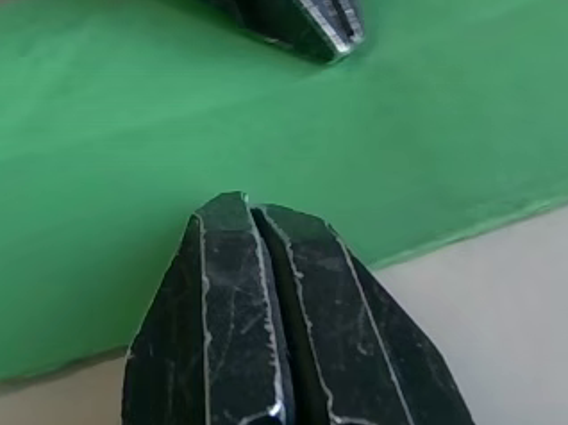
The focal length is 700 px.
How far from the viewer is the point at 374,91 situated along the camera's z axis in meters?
0.119

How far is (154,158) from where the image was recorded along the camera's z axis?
112 millimetres

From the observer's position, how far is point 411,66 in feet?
0.393

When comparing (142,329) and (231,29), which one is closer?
(142,329)

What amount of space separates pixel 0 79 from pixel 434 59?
7.7cm

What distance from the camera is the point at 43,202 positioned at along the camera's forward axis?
10.8 cm

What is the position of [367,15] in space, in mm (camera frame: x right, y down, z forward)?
(15, -36, 127)

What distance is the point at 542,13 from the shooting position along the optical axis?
0.124 metres

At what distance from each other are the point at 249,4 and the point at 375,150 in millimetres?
33

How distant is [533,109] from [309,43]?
37 millimetres

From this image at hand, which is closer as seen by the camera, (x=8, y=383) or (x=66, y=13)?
(x=8, y=383)

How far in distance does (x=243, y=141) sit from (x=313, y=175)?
13 mm

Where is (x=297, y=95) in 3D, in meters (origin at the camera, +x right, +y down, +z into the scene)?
(0.002, -0.020, 0.119)

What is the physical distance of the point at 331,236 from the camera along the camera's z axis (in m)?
0.079

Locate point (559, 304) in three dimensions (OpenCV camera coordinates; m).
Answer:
(0.037, 0.012, 0.100)

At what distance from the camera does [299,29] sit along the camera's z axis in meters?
0.118

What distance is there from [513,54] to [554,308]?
0.044 meters

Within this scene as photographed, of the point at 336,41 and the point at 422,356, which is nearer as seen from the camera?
the point at 422,356

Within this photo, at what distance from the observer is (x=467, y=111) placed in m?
0.115

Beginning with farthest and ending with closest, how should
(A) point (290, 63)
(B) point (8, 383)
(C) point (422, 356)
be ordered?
(A) point (290, 63) > (B) point (8, 383) > (C) point (422, 356)

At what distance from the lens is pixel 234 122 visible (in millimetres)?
116

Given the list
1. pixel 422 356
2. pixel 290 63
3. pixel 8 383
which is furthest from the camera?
pixel 290 63
